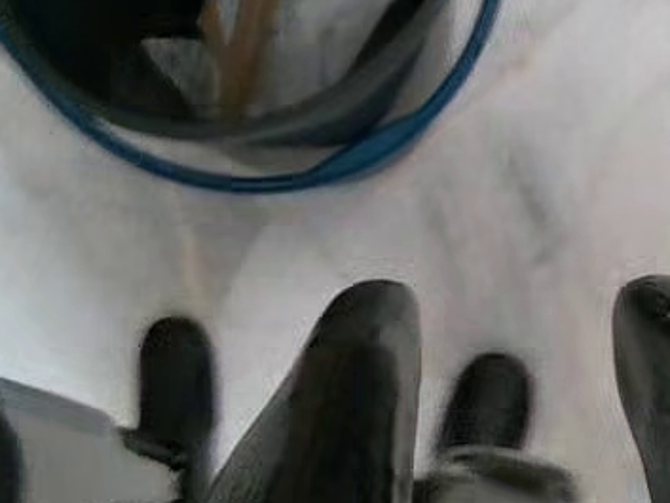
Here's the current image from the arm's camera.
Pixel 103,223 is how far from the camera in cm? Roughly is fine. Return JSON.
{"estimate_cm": 70}
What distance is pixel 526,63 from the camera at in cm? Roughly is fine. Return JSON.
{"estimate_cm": 64}
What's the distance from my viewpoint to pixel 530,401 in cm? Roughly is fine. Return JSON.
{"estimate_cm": 63}
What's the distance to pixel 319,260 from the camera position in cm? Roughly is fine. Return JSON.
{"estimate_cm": 67}
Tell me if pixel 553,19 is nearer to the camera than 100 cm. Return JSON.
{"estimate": true}
